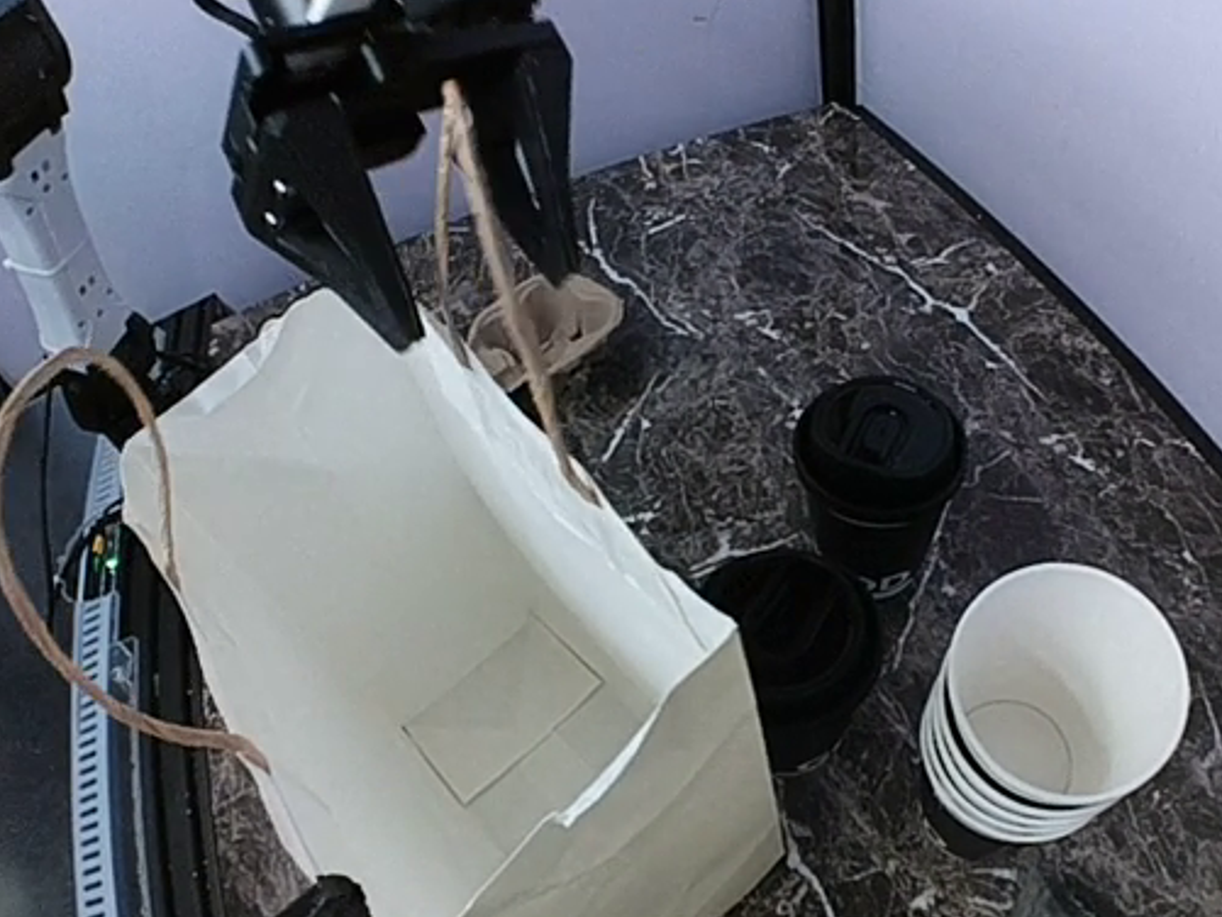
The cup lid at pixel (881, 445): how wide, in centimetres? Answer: 8.4
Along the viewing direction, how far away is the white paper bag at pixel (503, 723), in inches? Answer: 18.2
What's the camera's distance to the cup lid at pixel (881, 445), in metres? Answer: 0.400
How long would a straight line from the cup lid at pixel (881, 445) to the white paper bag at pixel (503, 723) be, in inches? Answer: 10.3
